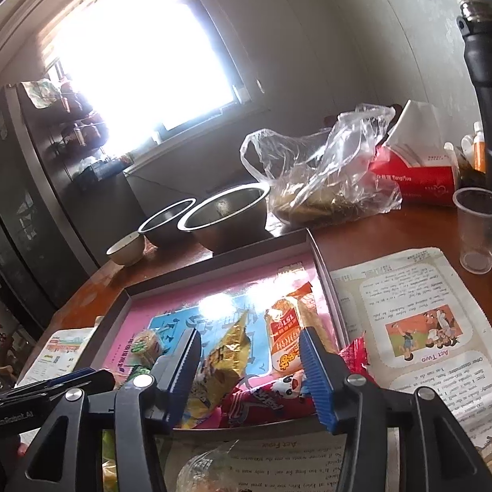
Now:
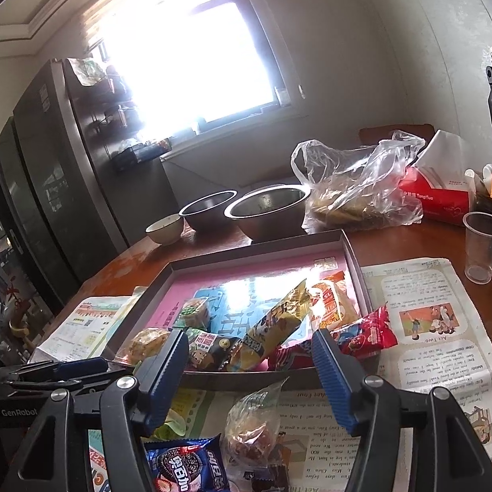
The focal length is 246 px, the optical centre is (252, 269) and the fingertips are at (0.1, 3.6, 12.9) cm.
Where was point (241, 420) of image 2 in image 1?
[186, 490]
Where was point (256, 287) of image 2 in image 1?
[213, 309]
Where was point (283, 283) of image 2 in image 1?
[242, 302]
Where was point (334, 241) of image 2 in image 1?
[301, 243]
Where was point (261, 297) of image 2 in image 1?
[217, 322]
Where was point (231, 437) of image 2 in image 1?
out of view
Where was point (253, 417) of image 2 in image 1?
[200, 486]
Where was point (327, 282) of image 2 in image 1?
[290, 299]
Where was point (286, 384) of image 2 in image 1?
[239, 443]
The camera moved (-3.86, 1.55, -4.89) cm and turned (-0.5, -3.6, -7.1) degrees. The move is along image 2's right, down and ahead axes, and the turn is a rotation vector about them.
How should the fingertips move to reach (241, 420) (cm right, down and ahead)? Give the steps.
In image 1: (186, 490)
Lens distortion: too large to triangulate
Depth by eye ≈ 14.7 cm
Right of the camera ≈ -0.7 cm
Down from the camera ≈ 10.4 cm
Offset = (right, down, depth) − fingertips = (-0.7, 10.4, 14.7) − (0.1, 3.6, 12.9) = (-0.8, 6.8, 1.8) cm
Between the fingers? no
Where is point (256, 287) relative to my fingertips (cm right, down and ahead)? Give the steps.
In image 1: (213, 309)
Lens distortion: small
Without the rotation = (213, 309) rotated by (0.5, 3.6, 7.1) degrees = (224, 302)
Disparity in x = 224 − 256 = -32 px
Pixels from centre = 224 − 252 = -28 px
Depth = (focal length × move right − pixels from centre × move ahead) ÷ disparity = (246 × (-3.86) − (-28) × (-4.89)) ÷ (-32) = (-949.56 − 136.92) ÷ (-32) = -1086.48 ÷ (-32) = 34.0 cm
Right of the camera = (x − centre x) × depth ÷ focal length = (256 − 252) × 34.0 ÷ 246 = 0.6 cm
Down from the camera = (y − centre y) × depth ÷ focal length = (287 − 269) × 34.0 ÷ 246 = 2.5 cm
Offset = (right, down, depth) − fingertips = (0.6, 2.5, 34.0) − (0.1, 3.6, 12.9) = (0.5, -1.1, 21.1) cm
Between the fingers? no
